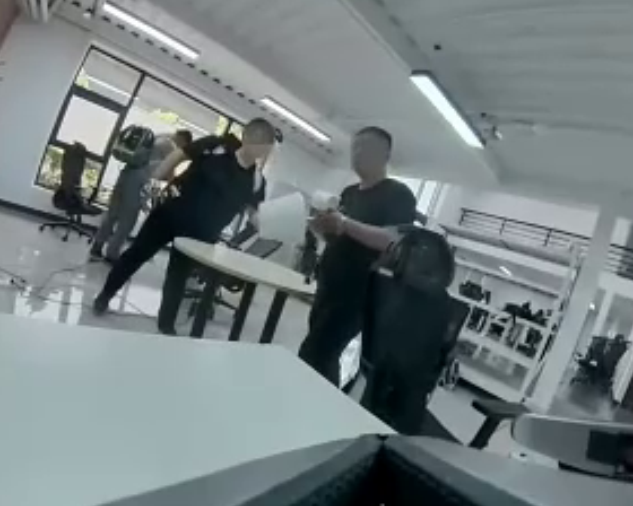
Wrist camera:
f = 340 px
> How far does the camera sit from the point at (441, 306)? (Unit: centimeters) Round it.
82 centimeters
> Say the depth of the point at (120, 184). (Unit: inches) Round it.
133 inches
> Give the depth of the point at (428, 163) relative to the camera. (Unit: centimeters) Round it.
450 centimeters
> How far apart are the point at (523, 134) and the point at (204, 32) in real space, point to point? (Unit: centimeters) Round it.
357 centimeters
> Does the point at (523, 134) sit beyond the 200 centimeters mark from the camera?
yes
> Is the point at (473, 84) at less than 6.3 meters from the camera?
yes
